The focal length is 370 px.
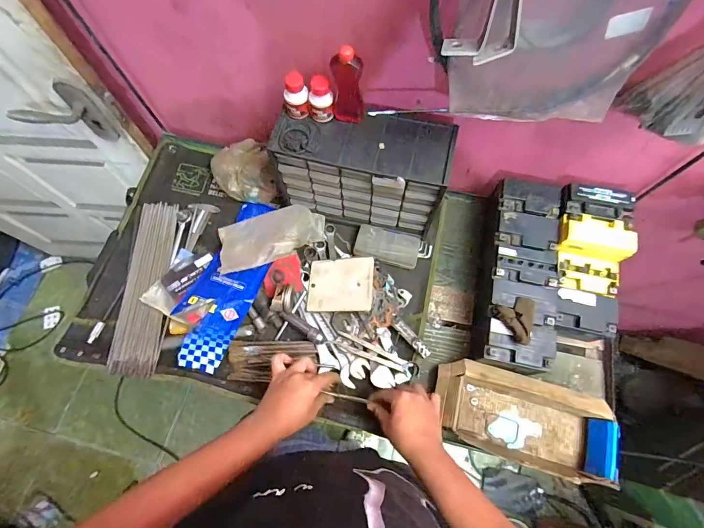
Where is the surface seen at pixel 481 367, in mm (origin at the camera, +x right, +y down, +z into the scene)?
(220, 175, 622)

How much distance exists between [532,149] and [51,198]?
1.298m

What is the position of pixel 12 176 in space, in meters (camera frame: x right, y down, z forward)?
(-0.906, -0.234, 0.978)

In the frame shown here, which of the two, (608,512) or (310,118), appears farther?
(608,512)

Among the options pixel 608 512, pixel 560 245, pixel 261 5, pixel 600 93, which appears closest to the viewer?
pixel 600 93

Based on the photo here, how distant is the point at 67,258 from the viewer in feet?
4.924

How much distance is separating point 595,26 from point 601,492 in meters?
1.373

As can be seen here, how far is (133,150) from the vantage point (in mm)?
804

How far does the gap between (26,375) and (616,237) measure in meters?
1.886

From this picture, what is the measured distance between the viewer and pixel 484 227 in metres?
0.776

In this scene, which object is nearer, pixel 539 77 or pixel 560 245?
pixel 539 77

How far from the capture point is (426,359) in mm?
690

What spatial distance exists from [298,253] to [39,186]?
82.8cm

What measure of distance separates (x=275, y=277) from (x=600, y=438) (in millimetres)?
621

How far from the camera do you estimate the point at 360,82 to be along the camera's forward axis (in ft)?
1.968

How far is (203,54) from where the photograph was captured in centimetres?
65.4

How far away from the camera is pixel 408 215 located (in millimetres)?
705

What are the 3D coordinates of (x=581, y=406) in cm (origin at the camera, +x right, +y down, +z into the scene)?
(37.6, 23.4, 60.1)

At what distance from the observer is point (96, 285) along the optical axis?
715 mm

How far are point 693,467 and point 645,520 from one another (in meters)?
0.313

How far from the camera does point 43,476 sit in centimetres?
125.3

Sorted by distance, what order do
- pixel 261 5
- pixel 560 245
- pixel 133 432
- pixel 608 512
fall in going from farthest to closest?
pixel 133 432 > pixel 608 512 > pixel 560 245 > pixel 261 5

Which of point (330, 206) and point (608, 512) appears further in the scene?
point (608, 512)
